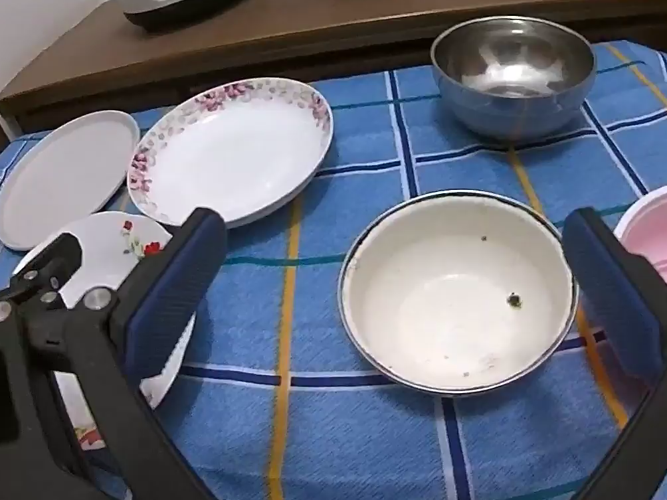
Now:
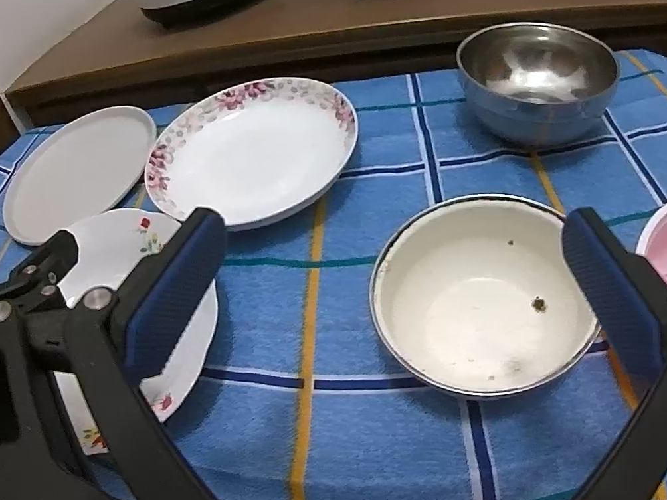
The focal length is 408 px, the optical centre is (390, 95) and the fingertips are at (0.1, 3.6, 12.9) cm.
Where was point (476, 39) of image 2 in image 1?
[450, 34]
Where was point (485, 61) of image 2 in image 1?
[461, 56]
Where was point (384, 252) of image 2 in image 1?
[352, 250]
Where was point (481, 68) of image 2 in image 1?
[456, 63]
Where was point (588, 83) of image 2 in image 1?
[564, 76]
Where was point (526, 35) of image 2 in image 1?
[501, 29]
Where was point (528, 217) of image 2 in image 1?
[500, 213]
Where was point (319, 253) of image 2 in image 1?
[296, 252]
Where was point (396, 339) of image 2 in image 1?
[365, 337]
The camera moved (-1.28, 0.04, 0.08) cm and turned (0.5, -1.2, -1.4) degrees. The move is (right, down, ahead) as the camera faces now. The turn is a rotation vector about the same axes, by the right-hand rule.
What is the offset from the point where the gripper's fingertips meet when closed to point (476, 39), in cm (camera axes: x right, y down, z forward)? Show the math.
Same point in image 1: (450, 34)
Lens distortion: small
Corrected for the turn = (450, 34) rotated by (-0.5, 1.2, 1.4) degrees = (460, 39)
Parallax in x = 460 − 476 = -16 px
Pixels from centre = 460 − 390 = 70 px
Depth = (focal length × move right − pixels from centre × move ahead) / parallax = (408 × (-1.28) − 70 × 0.08) / (-16) = (-522.24 − 5.6) / (-16) = -527.84 / (-16) = 33.0 cm
Right of the camera = (x − centre x) × depth / focal length = (476 − 390) × 33.0 / 408 = 7.0 cm
Down from the camera = (y − centre y) × depth / focal length = (39 − 95) × 33.0 / 408 = -4.5 cm
Offset = (right, down, depth) − fingertips = (7.0, -4.5, 33.0) − (0.1, 3.6, 12.9) = (6.9, -8.1, 20.1) cm
Would closing now pinch that exact spot? no
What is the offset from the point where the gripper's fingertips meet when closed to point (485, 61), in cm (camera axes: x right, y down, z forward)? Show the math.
Same point in image 1: (461, 56)
Lens distortion: too large to triangulate
Estimated depth ≈ 33.1 cm
Right of the camera ≈ 7.9 cm
Down from the camera ≈ -2.8 cm
Offset = (right, down, depth) − fingertips = (7.9, -2.8, 33.1) − (0.1, 3.6, 12.9) = (7.8, -6.4, 20.2) cm
Would closing now pinch that exact spot? no
